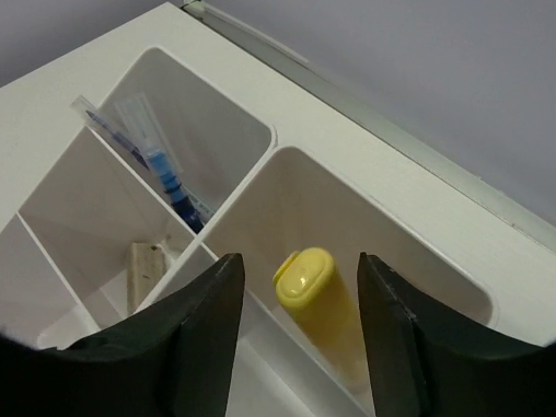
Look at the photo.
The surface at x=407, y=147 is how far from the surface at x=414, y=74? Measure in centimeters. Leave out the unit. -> 6.1
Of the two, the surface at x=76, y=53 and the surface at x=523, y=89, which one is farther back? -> surface at x=76, y=53
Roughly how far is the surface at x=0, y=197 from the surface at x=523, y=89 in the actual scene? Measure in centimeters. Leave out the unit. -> 38.6
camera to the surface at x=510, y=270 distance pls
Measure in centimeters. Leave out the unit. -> 27.0
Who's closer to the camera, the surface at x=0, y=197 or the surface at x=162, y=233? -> surface at x=162, y=233
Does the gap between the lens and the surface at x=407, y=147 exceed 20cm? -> Yep.
